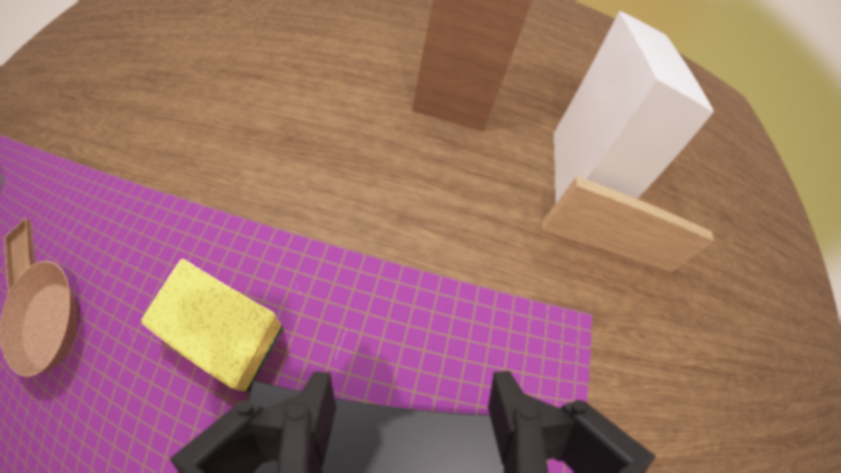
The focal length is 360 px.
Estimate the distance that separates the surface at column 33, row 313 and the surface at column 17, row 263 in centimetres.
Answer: 8 cm
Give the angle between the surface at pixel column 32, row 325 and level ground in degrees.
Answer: 0 degrees
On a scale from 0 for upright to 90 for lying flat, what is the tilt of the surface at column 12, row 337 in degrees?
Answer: 25 degrees
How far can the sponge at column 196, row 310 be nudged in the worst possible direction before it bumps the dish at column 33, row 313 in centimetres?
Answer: 8 cm
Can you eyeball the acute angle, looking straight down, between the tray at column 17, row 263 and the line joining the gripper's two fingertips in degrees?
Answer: 47 degrees
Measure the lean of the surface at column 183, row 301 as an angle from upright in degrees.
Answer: 90 degrees
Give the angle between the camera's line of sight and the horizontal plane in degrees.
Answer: 58 degrees
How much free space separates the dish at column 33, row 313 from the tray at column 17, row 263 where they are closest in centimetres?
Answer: 1 cm
